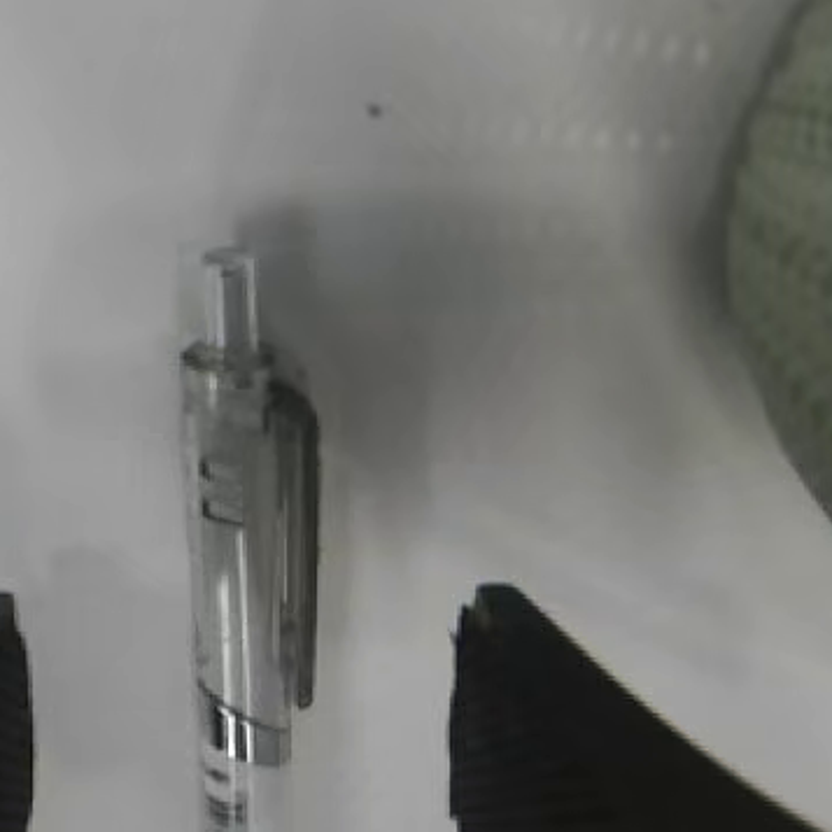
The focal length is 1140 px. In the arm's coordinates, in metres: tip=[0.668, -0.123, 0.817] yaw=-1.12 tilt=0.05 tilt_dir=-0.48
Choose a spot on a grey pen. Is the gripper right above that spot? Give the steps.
Grey pen: at (248, 635)
Spot straight below the gripper: (230, 563)
Error right in the picture ≈ 0.001 m
Error up in the picture ≈ -0.009 m
Picture right, in the arm's axes = (cos(yaw), sin(yaw)) = (cos(-1.12), sin(-1.12)) = (0.436, -0.900)
Picture up, in the arm's axes = (-sin(yaw), cos(yaw)) = (0.900, 0.436)
Move = error right · picture right + error up · picture up = 0.001 · (0.436, -0.900) + (-0.009) · (0.900, 0.436) = (-0.008, -0.005) m
Goal = tip + move = (0.668, -0.123) + (-0.008, -0.005) = (0.660, -0.128) m
Length of the move = √((-0.008)² + (-0.005)²) = 0.009 m
Lined up (within 0.02 m)? 0.009 < 0.02, so yes
